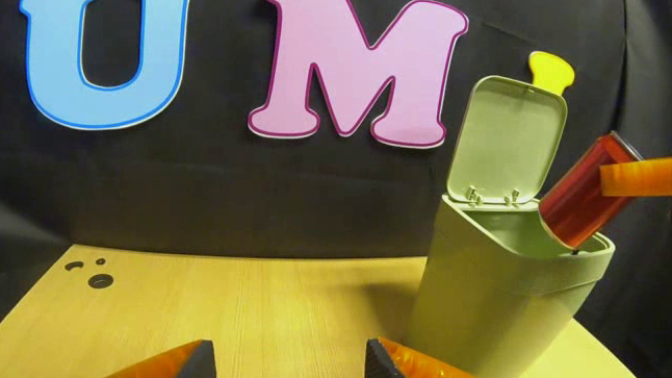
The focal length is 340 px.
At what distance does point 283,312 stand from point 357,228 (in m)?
0.22

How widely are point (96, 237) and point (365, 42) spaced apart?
660mm

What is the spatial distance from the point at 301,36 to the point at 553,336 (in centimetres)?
61.1

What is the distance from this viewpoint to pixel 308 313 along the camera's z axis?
0.54 meters

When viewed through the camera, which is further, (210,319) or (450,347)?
(210,319)

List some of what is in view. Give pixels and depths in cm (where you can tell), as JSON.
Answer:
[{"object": "red pop can", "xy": [583, 199]}, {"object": "pale green garbage bin", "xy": [499, 303], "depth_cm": 30.0}, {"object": "wooden desktop", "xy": [265, 303], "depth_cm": 54.3}]

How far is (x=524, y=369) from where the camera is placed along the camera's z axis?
375mm

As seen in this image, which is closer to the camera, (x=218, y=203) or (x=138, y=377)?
(x=138, y=377)

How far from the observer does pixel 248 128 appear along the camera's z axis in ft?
1.64

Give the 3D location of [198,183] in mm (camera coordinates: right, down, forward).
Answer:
(-234, -11, 532)

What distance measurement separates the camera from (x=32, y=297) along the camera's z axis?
15.26 inches

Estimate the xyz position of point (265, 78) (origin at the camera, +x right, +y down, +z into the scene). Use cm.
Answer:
(-10.1, -18.9, 46.8)

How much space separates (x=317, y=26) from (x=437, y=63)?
0.659ft

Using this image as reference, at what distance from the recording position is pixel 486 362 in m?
0.33

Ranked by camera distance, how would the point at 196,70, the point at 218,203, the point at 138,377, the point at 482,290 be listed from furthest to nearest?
the point at 218,203, the point at 196,70, the point at 482,290, the point at 138,377

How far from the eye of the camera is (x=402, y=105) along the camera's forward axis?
51.7 centimetres

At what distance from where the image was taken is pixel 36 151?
0.42 meters

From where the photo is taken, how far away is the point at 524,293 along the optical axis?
28.3 centimetres
